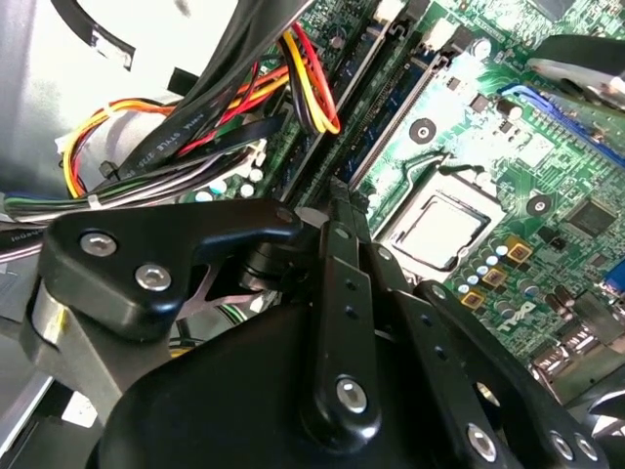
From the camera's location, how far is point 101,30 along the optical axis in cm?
10.9

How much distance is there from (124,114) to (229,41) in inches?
4.37

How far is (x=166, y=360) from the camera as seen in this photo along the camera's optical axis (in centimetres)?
6.9

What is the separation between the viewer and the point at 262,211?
0.111 metres

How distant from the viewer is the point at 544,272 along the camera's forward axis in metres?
0.215

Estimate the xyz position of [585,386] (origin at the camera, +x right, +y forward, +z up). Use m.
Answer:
(0.139, 0.194, -0.078)

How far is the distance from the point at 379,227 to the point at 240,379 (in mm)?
140

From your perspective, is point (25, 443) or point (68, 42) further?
point (25, 443)

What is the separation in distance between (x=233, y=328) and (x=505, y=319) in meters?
0.205

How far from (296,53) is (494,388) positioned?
98 millimetres

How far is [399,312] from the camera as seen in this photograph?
0.307 ft

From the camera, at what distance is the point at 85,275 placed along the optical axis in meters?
0.065

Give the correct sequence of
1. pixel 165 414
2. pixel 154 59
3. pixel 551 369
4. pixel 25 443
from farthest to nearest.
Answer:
pixel 551 369, pixel 25 443, pixel 154 59, pixel 165 414

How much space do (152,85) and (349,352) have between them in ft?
0.322

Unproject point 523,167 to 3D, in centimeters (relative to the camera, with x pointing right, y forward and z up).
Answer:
(10.1, 18.2, 3.1)

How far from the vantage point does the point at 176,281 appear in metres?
0.073

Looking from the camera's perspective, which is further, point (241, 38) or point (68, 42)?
point (68, 42)

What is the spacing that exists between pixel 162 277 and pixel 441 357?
0.060 m

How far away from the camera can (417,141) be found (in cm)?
17.3

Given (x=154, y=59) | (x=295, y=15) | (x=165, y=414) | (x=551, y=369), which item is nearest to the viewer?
(x=165, y=414)

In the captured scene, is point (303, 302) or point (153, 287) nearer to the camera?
point (153, 287)

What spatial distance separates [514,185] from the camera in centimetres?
18.6

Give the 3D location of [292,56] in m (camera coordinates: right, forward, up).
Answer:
(-0.005, 0.098, 0.045)
